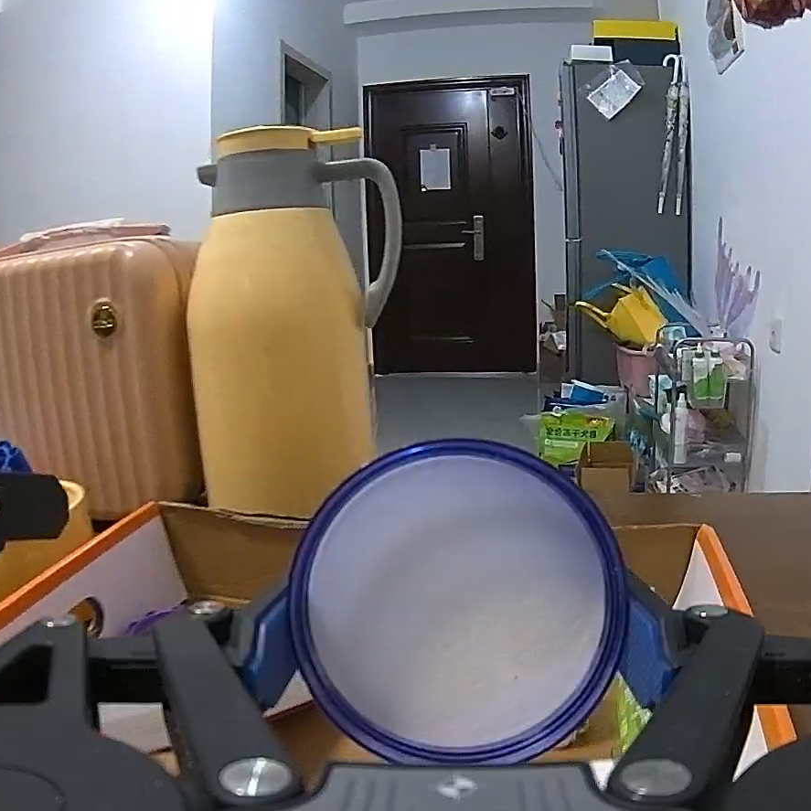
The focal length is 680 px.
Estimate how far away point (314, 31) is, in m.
3.618
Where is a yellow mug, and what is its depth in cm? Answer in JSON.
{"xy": [17, 564], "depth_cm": 34.2}
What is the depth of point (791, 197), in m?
1.525
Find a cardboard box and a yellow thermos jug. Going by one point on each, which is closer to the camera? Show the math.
Cardboard box: at (160, 556), depth ≈ 38.8 cm
Yellow thermos jug: at (282, 316), depth ≈ 46.4 cm
Compare the depths: 38.8 < 46.4
Closer to the camera: cardboard box
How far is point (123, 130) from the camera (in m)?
2.547
